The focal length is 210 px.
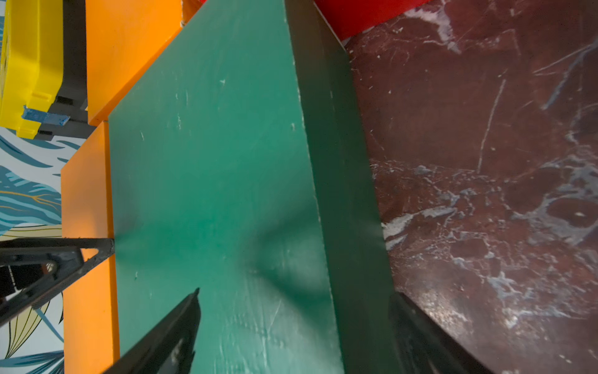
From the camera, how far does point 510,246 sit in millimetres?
141

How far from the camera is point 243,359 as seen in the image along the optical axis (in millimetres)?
121

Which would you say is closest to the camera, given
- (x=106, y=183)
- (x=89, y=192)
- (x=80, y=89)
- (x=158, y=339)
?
(x=158, y=339)

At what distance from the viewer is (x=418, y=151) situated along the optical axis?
0.563 ft

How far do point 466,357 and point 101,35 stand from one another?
414 millimetres

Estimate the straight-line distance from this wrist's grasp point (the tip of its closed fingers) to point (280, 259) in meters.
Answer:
0.020

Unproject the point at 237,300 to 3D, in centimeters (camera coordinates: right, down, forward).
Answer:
(-3.4, 6.4, 12.4)

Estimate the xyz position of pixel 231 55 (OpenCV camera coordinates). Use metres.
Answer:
(-0.038, -0.073, 0.127)

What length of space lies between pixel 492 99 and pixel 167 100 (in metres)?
0.242

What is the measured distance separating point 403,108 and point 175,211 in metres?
0.202

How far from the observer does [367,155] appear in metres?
0.191

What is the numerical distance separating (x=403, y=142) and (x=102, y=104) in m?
0.344

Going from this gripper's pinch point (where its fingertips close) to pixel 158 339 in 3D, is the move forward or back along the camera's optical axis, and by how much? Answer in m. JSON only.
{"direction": "back", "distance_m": 0.026}

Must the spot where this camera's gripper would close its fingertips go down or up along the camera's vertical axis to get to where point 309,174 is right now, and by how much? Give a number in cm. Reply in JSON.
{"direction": "up", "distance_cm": 5.5}

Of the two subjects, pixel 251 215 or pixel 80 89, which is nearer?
pixel 251 215

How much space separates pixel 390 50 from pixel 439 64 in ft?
0.135

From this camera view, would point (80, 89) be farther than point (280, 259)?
Yes

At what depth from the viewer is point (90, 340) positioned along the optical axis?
27.1cm

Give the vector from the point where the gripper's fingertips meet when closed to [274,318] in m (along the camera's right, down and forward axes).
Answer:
(-0.011, 0.014, 0.013)

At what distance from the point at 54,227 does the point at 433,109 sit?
0.906m

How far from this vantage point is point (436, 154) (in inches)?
6.50

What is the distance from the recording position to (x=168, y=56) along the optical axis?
6.57 inches

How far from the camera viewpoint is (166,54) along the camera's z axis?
6.66 inches

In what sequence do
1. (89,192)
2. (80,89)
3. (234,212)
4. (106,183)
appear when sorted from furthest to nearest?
(80,89) → (89,192) → (106,183) → (234,212)

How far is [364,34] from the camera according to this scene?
19.7 centimetres

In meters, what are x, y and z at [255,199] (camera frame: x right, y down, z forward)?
(-0.021, 0.008, 0.117)

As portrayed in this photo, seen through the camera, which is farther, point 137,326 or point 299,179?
point 137,326
